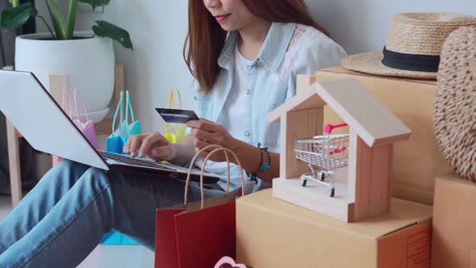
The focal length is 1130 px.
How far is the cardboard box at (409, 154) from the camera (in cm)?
208.0
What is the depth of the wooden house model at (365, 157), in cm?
199.7
